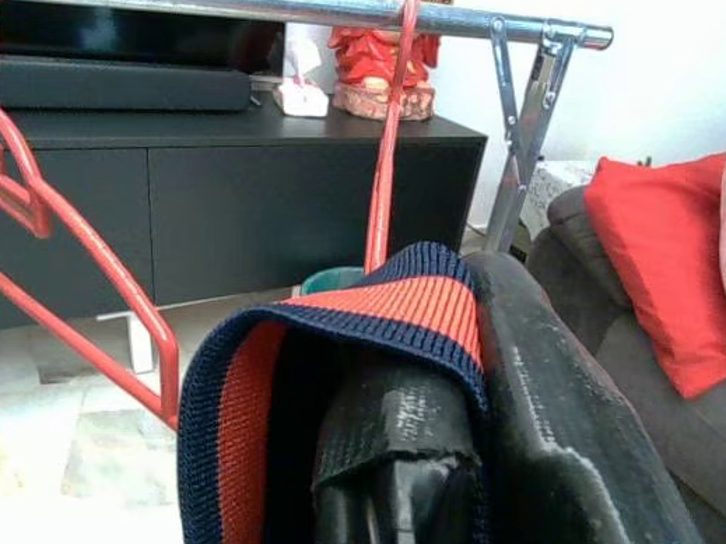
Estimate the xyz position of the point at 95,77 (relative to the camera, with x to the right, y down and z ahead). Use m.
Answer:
(-0.459, -0.335, 0.988)

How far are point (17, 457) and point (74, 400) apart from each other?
159 mm

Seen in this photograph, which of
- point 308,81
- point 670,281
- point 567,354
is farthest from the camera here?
point 308,81

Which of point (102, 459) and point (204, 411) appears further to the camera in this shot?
point (102, 459)

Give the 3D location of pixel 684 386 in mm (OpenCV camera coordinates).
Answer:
(481, 171, 845)

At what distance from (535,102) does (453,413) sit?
0.54 m

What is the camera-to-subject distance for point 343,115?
1.30 meters

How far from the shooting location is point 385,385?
5.8 centimetres

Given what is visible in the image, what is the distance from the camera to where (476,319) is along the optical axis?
2.74 inches

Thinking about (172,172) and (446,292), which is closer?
(446,292)

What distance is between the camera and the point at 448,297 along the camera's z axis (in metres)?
0.07

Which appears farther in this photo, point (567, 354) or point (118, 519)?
point (118, 519)

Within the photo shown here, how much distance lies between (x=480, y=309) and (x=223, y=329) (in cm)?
3.2

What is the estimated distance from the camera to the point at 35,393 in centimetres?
113.4

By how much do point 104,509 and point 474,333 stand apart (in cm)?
104.5

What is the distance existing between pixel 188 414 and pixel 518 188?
0.55 meters

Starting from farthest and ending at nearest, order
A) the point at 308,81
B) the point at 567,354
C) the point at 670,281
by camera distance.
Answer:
the point at 308,81 → the point at 670,281 → the point at 567,354

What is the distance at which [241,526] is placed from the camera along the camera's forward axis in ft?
0.25

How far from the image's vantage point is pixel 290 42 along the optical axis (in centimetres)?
124.6

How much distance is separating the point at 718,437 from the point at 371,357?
0.94m

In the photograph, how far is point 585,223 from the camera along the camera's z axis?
38.14 inches

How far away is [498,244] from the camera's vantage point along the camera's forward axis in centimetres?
60.1

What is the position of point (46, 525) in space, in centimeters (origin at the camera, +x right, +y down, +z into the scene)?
(-50.2, 40.2, 89.3)
